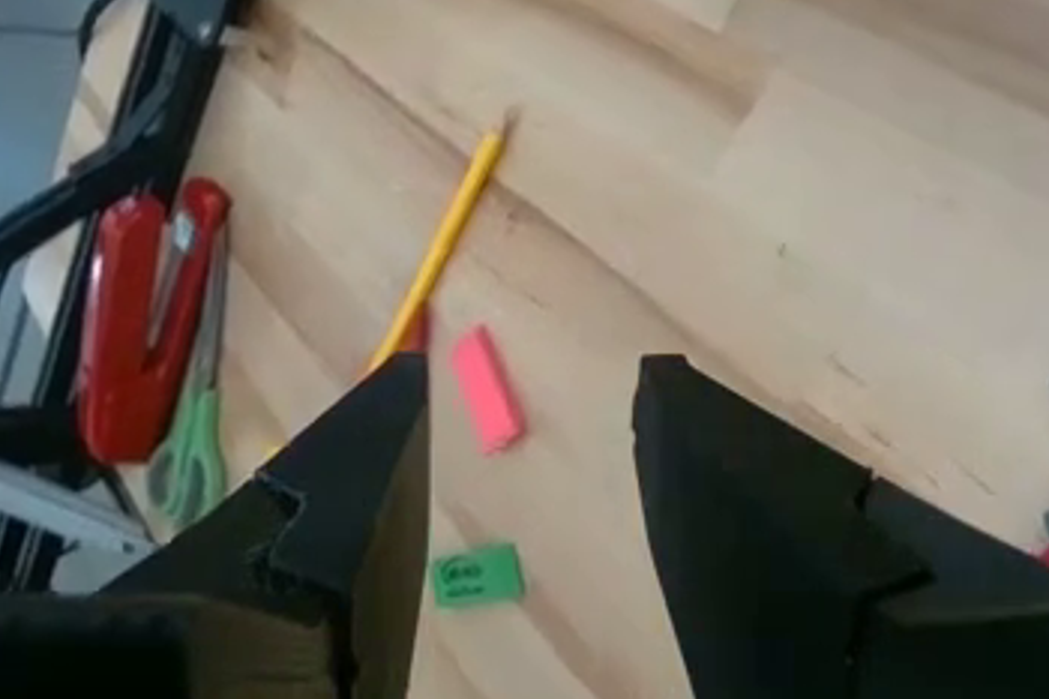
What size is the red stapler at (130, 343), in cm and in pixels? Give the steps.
Actual span ≈ 15.6 cm
Edge pixels: (100, 459), (165, 213)
Span in the image = √((165 - 100)² + (459 - 213)²) = 254 px
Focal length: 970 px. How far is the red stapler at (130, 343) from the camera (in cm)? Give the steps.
Distance from the camera = focal length × actual span / span in the image = 970 × 15.6 / 254 = 59.6 cm
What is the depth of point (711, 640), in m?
0.084
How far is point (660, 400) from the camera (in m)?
0.094
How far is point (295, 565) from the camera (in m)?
0.061
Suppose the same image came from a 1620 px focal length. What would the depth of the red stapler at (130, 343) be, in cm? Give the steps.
Distance from the camera = focal length × actual span / span in the image = 1620 × 15.6 / 254 = 99.5 cm
